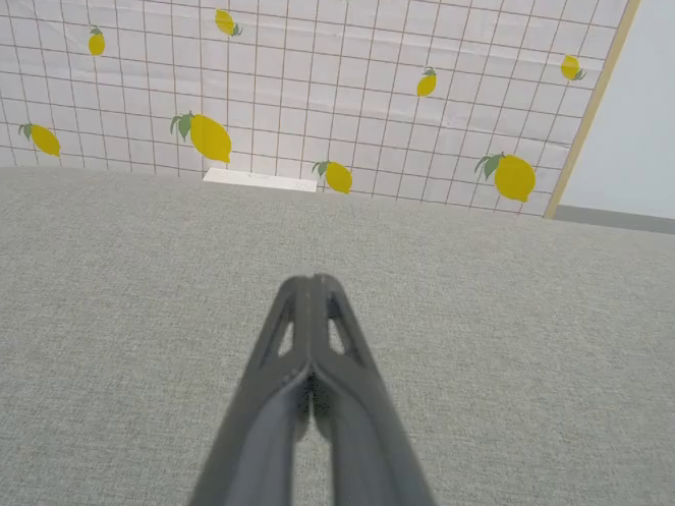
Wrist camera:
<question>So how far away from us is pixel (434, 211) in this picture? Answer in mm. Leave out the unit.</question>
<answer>460</answer>
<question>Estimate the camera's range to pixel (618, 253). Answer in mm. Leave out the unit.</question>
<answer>437</answer>
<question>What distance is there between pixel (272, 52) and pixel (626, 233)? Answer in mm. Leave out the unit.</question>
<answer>627</answer>
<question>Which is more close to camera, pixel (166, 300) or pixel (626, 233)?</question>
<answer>pixel (166, 300)</answer>
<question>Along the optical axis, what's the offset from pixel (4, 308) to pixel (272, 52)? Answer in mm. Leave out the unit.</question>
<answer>576</answer>
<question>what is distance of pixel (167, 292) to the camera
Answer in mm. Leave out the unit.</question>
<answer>305</answer>
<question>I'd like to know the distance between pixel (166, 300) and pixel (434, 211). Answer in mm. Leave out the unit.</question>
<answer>260</answer>
